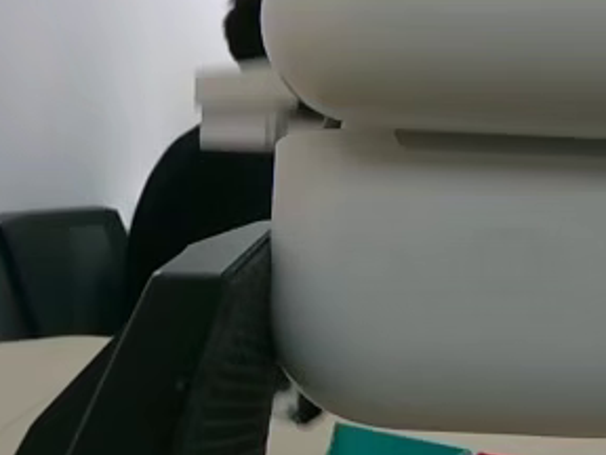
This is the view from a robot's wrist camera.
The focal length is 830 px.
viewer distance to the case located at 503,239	8.4 cm
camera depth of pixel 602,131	7.9 cm
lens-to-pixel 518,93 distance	7.6 cm
